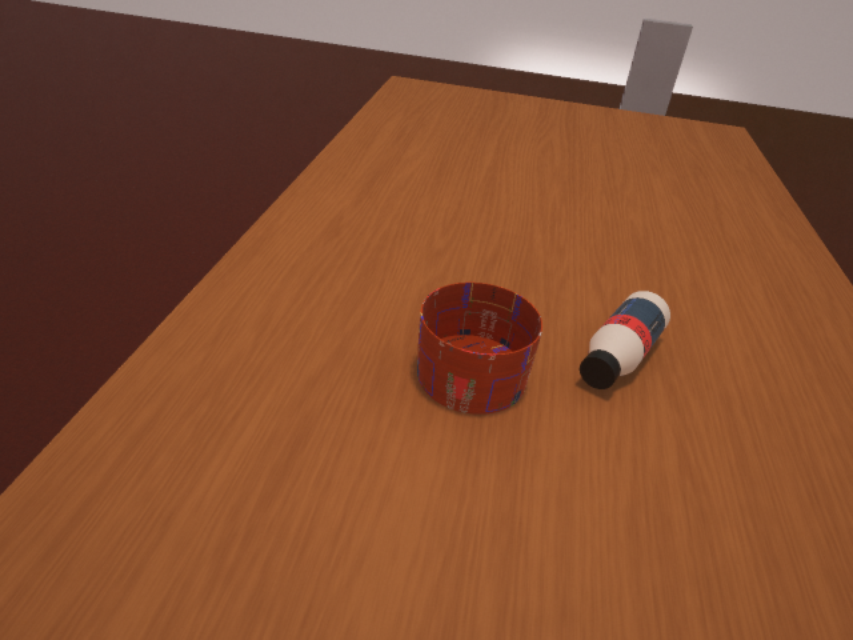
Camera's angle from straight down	54°
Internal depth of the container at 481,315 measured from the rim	5 centimeters
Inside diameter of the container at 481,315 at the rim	9 centimeters
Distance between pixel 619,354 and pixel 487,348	11 centimeters
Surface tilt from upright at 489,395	3°
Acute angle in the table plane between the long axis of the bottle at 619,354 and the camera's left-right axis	54°
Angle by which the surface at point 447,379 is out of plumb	2°
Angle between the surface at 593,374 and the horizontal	90°
